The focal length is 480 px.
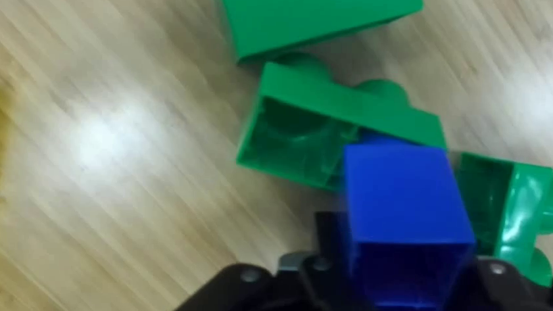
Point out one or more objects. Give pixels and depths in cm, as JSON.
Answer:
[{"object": "blue brick", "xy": [411, 194], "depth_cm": 13.0}, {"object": "hollow green brick", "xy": [331, 104], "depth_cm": 14.7}]

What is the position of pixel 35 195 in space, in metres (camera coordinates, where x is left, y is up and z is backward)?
(0.088, -0.015, -0.181)

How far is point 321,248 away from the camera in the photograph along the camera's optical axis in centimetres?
13.7

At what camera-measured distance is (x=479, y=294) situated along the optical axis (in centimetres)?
11.6

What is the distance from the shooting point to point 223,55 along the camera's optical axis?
18.2 centimetres

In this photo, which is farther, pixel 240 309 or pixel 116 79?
pixel 116 79

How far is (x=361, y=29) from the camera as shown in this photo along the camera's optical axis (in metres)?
0.172

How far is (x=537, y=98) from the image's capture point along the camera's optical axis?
20.1 cm

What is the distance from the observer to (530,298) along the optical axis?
0.104 metres

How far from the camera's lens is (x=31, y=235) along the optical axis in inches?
7.20

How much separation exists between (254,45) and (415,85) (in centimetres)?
7.4

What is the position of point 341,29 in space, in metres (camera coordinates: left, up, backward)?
(-0.021, 0.041, -0.158)

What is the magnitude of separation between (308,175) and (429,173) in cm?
3.9

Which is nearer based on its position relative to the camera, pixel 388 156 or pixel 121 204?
pixel 388 156

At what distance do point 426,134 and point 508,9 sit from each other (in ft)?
0.260

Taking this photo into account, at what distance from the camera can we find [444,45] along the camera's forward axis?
0.630 feet

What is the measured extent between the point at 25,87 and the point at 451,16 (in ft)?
0.525
